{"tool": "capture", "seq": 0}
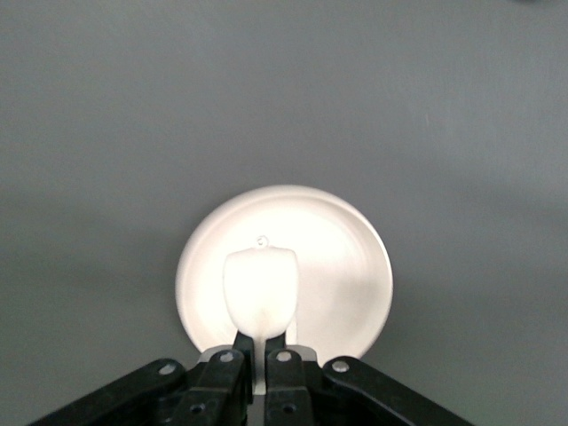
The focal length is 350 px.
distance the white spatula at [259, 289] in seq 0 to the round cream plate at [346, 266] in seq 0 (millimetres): 209
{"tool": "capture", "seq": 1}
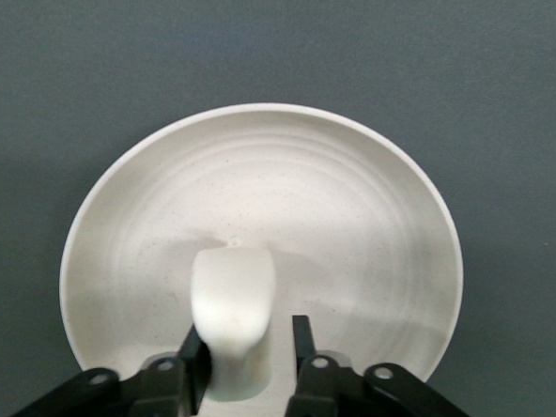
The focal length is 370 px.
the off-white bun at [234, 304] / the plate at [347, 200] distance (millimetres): 88
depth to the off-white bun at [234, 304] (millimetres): 133
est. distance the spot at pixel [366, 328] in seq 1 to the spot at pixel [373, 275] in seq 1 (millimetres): 32
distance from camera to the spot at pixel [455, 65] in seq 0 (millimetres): 309
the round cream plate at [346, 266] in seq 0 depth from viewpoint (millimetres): 335
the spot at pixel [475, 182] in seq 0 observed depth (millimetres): 336
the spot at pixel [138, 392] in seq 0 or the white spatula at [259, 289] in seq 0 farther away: white spatula at [259, 289] in seq 0
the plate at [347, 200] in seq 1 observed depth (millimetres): 192
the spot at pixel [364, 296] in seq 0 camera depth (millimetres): 334
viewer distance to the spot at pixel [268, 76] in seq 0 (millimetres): 297
